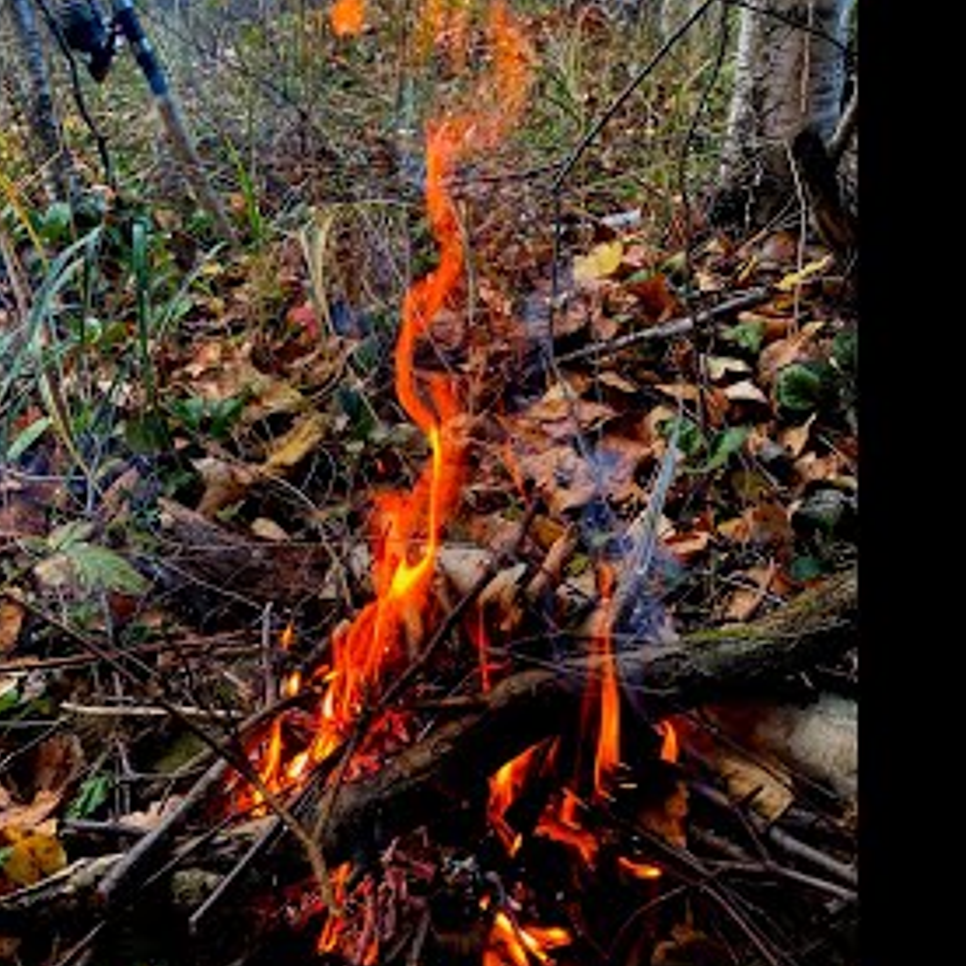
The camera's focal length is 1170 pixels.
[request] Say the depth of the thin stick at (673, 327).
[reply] Maybe 1.548 metres.
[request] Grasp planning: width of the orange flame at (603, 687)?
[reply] Somewhere near 0.023 metres.
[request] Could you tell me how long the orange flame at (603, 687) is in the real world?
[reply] Maybe 0.171 metres.
